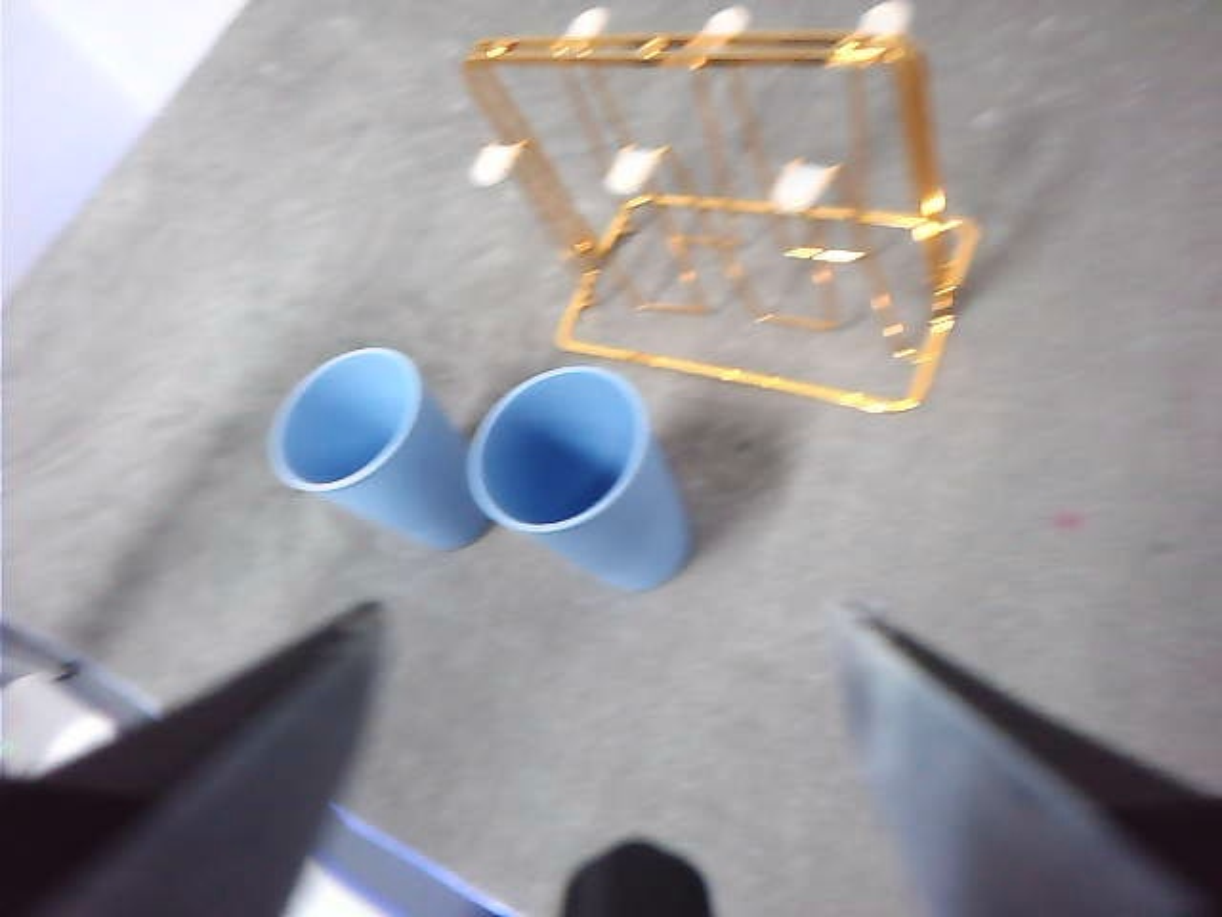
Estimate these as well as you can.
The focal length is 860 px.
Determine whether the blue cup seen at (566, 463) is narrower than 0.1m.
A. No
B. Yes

B

